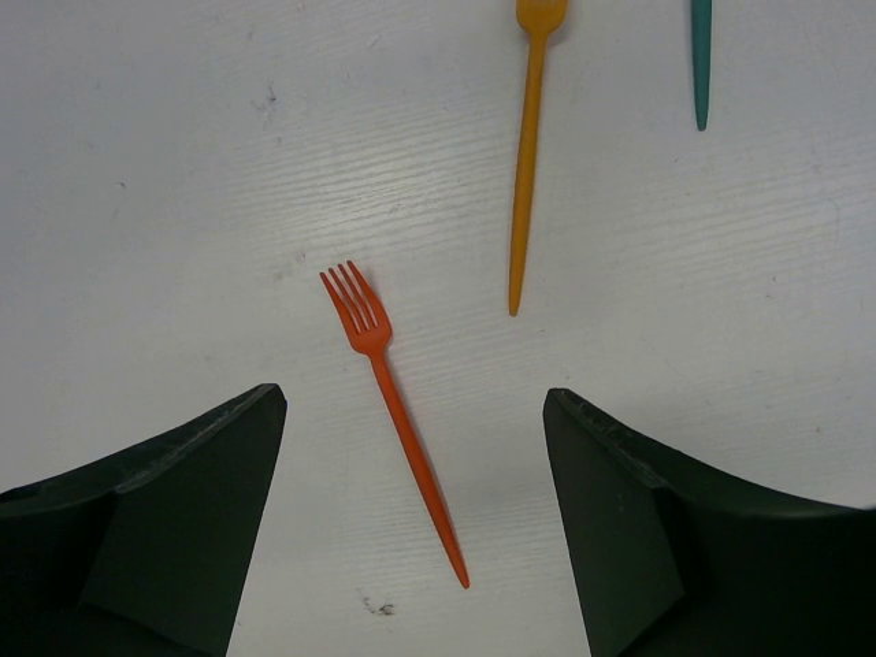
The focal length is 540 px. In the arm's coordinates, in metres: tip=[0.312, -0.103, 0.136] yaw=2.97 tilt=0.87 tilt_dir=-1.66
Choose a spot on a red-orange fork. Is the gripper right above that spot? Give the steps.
Red-orange fork: pixel (394, 418)
Where the gripper would land: (446, 366)
Error right in the image ≈ -0.026 m
Error up in the image ≈ -0.026 m
Image right, in the arm's axes = (cos(yaw), sin(yaw)) = (cos(2.97), sin(2.97)) = (-0.985, 0.171)
Image up, in the arm's axes = (-sin(yaw), cos(yaw)) = (-0.171, -0.985)
Move = error right × image right + error up × image up = -0.026 × (-0.985, 0.171) + (-0.026) × (-0.171, -0.985) = (0.030, 0.021) m
Goal = tip + move = (0.312, -0.103) + (0.030, 0.021) = (0.342, -0.082) m
Length of the move = √(0.030² + 0.021²) = 0.037 m
Lined up (within 0.02 m)? 0.037 ≥ 0.02, so no
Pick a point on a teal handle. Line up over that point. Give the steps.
Teal handle: pixel (701, 60)
Where the gripper would land: (446, 366)
Error right in the image ≈ 0.118 m
Error up in the image ≈ 0.143 m
Image right, in the arm's axes = (cos(yaw), sin(yaw)) = (cos(2.97), sin(2.97)) = (-0.985, 0.171)
Image up, in the arm's axes = (-sin(yaw), cos(yaw)) = (-0.171, -0.985)
Move = error right × image right + error up × image up = 0.118 × (-0.985, 0.171) + 0.143 × (-0.171, -0.985) = (-0.141, -0.121) m
Goal = tip + move = (0.312, -0.103) + (-0.141, -0.121) = (0.171, -0.224) m
Length of the move = √((-0.141)² + (-0.121)²) = 0.186 m
Lined up already (within 0.02 m)? 0.186 ≥ 0.02, so no
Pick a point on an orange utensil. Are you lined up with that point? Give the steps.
Orange utensil: pixel (526, 164)
Where the gripper would land: (446, 366)
Error right in the image ≈ 0.038 m
Error up in the image ≈ 0.097 m
Image right, in the arm's axes = (cos(yaw), sin(yaw)) = (cos(2.97), sin(2.97)) = (-0.985, 0.171)
Image up, in the arm's axes = (-sin(yaw), cos(yaw)) = (-0.171, -0.985)
Move = error right × image right + error up × image up = 0.038 × (-0.985, 0.171) + 0.097 × (-0.171, -0.985) = (-0.054, -0.089) m
Goal = tip + move = (0.312, -0.103) + (-0.054, -0.089) = (0.258, -0.192) m
Length of the move = √((-0.054)² + (-0.089)²) = 0.104 m
Lined up (within 0.02 m)? 0.104 ≥ 0.02, so no
